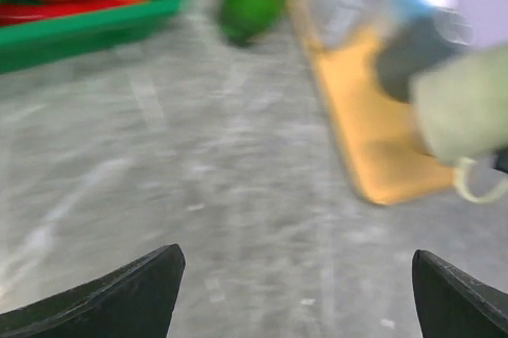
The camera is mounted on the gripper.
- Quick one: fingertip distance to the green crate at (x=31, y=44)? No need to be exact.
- roughly 27 cm
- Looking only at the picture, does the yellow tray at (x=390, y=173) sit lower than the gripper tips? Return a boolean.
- false
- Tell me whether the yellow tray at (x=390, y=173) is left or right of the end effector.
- right
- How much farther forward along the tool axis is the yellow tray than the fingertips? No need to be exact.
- roughly 28 cm
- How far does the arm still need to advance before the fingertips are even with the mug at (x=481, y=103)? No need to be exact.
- roughly 18 cm
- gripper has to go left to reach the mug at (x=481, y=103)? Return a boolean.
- false
